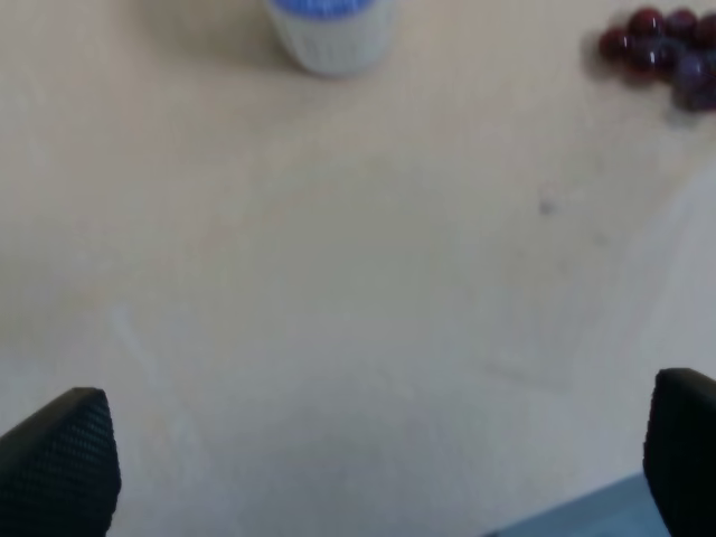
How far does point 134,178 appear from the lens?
1.254ft

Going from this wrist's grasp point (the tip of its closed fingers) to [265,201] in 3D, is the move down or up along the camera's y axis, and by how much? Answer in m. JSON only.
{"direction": "up", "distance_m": 0.066}

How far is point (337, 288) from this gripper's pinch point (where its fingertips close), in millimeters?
269

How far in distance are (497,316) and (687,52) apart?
17.5cm

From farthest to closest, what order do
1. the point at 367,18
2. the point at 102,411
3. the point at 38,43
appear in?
the point at 38,43
the point at 367,18
the point at 102,411

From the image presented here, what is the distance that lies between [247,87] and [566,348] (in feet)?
0.765

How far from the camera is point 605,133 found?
390mm

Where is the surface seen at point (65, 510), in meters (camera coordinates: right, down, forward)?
(-0.044, 0.035, 0.101)

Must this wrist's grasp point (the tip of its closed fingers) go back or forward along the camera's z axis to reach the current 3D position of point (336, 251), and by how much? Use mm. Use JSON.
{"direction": "forward", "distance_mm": 267}

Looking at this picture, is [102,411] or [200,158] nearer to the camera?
[102,411]

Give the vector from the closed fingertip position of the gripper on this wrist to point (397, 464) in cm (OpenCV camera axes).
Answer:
(1.7, 8.4, 27.2)

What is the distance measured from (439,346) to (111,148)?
0.214 metres

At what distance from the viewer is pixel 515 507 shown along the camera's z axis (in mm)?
395

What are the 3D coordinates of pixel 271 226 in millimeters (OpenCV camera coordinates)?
(-51, -25, 385)

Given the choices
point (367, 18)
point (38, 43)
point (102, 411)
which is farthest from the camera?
point (38, 43)

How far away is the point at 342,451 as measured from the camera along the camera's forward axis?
391mm

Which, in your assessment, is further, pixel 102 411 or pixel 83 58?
pixel 83 58

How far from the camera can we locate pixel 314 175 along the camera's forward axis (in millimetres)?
385

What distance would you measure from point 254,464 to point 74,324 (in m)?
0.128

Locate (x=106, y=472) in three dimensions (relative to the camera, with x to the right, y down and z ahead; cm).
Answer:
(-4.3, 3.4, 11.6)

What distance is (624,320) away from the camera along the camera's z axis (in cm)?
39.4

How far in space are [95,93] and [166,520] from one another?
24.2 centimetres

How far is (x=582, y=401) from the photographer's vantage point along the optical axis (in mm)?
395

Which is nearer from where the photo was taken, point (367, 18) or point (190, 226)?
point (367, 18)

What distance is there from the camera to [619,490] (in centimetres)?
39.8

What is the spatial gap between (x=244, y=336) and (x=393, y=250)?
98 mm

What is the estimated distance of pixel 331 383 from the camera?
15.33 inches
